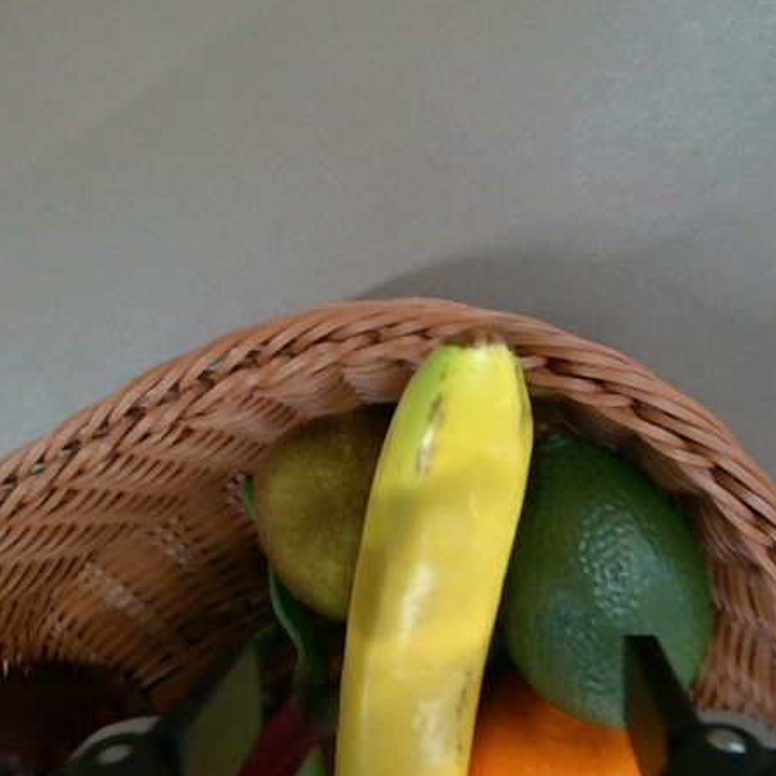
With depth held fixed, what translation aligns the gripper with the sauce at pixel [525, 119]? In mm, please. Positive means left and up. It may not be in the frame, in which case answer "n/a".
n/a

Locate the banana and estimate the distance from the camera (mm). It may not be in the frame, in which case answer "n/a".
[433, 565], 157 mm

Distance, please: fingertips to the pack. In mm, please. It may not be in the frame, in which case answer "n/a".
n/a

